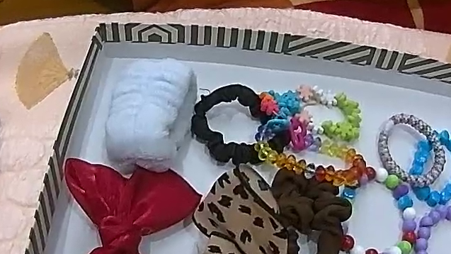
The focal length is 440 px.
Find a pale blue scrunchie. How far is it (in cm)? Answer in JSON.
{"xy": [150, 120], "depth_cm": 25.4}
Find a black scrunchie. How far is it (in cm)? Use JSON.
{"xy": [224, 124], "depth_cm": 30.2}
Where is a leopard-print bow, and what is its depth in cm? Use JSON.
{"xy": [246, 238], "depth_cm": 21.5}
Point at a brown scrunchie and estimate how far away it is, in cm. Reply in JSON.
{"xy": [313, 209], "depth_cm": 24.1}
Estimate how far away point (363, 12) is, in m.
0.347
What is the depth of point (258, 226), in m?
0.216
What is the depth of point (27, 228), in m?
0.261
